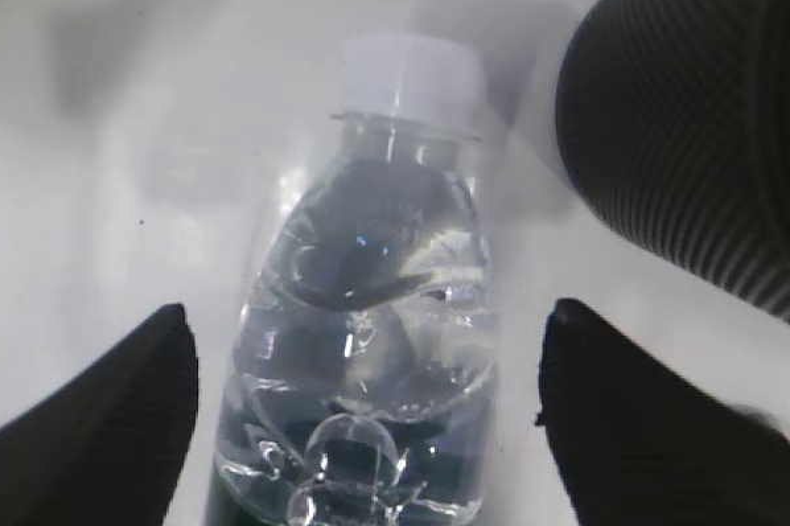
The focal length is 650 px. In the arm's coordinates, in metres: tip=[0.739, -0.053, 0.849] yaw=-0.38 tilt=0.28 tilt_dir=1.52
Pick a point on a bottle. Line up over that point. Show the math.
Bottle: pixel (373, 353)
Where the gripper would land: (364, 317)
Error right in the picture ≈ 0.003 m
Error up in the picture ≈ -0.007 m
Picture right, in the arm's axes = (cos(yaw), sin(yaw)) = (cos(-0.38), sin(-0.38)) = (0.929, -0.371)
Picture up, in the arm's axes = (-sin(yaw), cos(yaw)) = (0.371, 0.929)
Move = error right · picture right + error up · picture up = 0.003 · (0.929, -0.371) + (-0.007) · (0.371, 0.929) = (0.000, -0.008) m
Goal = tip + move = (0.739, -0.053) + (0.000, -0.008) = (0.739, -0.061) m
Length of the move = √(0.000² + (-0.008)²) = 0.008 m
Lined up before the move (within 0.02 m)? 0.008 < 0.02, so yes
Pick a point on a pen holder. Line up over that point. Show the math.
Pen holder: pixel (686, 91)
Where the gripper would land: (364, 317)
Error right in the picture ≈ 0.047 m
Error up in the picture ≈ 0.044 m
Picture right, in the arm's axes = (cos(yaw), sin(yaw)) = (cos(-0.38), sin(-0.38)) = (0.929, -0.371)
Picture up, in the arm's axes = (-sin(yaw), cos(yaw)) = (0.371, 0.929)
Move = error right · picture right + error up · picture up = 0.047 · (0.929, -0.371) + 0.044 · (0.371, 0.929) = (0.060, 0.023) m
Goal = tip + move = (0.739, -0.053) + (0.060, 0.023) = (0.799, -0.030) m
Length of the move = √(0.060² + 0.023²) = 0.064 m
Lined up before the move (within 0.02 m)? 0.064 ≥ 0.02, so no
